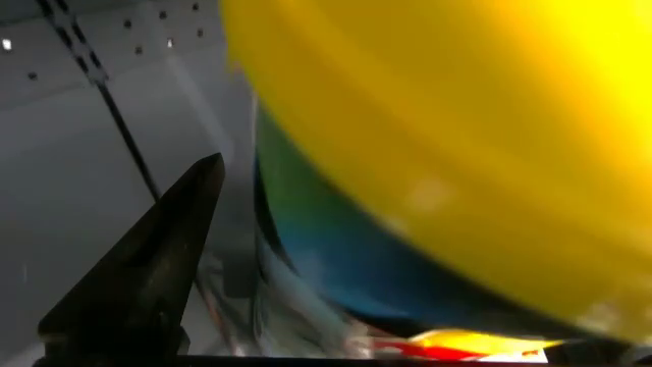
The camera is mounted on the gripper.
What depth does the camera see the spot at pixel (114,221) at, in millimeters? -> 194 mm
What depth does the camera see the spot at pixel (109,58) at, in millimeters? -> 249 mm
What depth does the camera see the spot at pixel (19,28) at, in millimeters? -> 204 mm
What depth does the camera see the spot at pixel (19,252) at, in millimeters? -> 179 mm
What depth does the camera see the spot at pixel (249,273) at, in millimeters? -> 204 mm
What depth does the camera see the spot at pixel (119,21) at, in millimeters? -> 234 mm
